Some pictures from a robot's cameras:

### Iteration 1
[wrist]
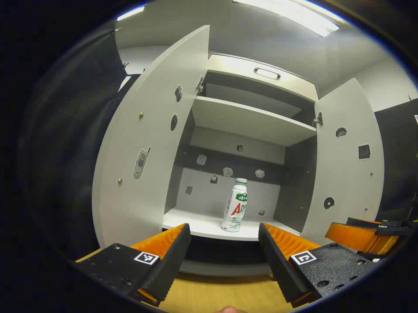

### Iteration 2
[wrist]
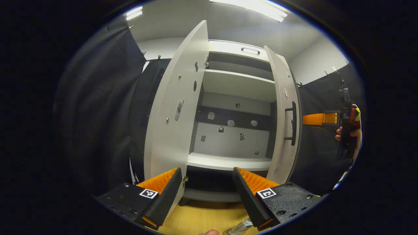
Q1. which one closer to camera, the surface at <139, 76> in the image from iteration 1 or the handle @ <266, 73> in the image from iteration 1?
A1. surface at <139, 76> in the image from iteration 1

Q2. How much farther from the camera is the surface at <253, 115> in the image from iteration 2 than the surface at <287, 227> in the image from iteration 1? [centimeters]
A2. 21.8

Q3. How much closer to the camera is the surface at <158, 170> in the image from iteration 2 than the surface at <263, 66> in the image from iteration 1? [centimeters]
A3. 30.7

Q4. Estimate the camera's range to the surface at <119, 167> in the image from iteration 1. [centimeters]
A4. 14.2

